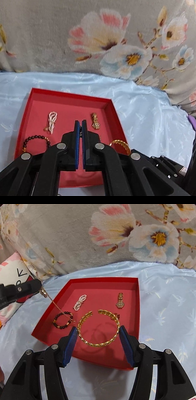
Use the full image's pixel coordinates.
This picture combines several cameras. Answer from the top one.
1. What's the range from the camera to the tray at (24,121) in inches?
8.4 in.
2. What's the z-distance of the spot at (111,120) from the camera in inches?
13.3 in.
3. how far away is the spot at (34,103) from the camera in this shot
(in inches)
11.6 in.
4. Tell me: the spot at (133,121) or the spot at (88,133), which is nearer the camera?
The spot at (88,133).
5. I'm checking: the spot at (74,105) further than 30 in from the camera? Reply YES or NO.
NO.
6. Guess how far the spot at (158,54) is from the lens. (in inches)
16.9 in.
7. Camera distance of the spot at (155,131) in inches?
15.0 in.
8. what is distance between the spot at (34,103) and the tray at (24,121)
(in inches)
3.6 in.
